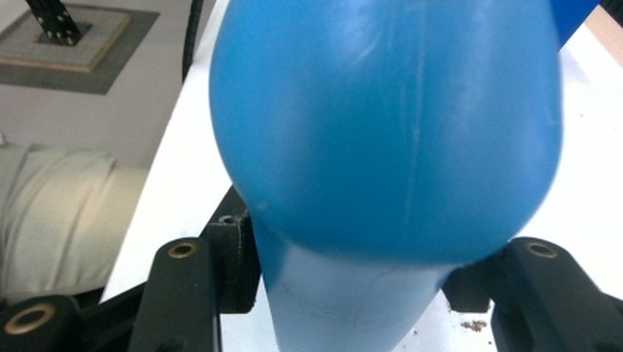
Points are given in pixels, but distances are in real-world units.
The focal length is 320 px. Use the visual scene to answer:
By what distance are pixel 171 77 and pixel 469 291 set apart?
4.718 ft

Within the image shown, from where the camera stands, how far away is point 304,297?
0.238 feet

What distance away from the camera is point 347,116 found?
46 mm

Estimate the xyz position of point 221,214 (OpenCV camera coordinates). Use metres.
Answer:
(-0.024, 0.010, 0.087)

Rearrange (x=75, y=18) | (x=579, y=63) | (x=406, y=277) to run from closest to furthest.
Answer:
(x=406, y=277)
(x=579, y=63)
(x=75, y=18)

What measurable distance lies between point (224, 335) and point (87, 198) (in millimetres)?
285

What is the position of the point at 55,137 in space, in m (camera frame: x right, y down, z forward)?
(-0.883, -0.137, 1.095)

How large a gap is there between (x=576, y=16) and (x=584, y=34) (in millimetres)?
164

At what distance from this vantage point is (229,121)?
52mm

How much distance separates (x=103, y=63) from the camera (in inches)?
52.14

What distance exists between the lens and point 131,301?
0.225 ft

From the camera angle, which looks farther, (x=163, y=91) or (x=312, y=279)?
(x=163, y=91)

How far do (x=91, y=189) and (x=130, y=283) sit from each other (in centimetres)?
23.0

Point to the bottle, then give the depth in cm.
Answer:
(390, 132), 4.7 cm

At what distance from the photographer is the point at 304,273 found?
0.064 m

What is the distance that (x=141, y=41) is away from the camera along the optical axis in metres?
1.427

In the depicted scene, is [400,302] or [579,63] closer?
[400,302]

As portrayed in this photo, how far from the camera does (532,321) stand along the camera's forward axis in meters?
0.056
